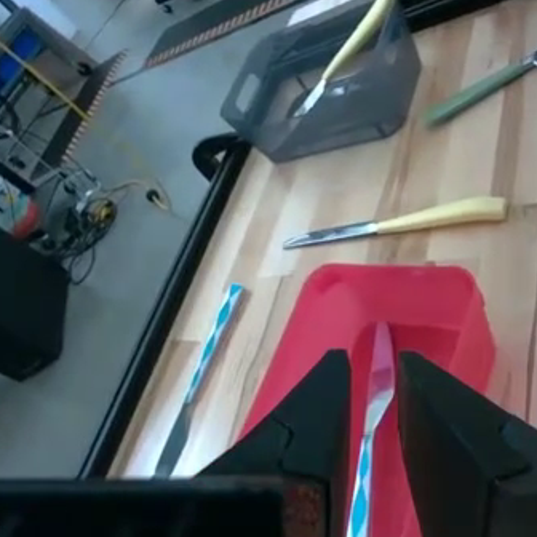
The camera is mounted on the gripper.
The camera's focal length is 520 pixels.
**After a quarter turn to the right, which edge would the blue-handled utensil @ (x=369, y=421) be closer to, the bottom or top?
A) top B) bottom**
B

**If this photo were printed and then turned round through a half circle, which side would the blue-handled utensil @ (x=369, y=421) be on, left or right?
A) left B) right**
A

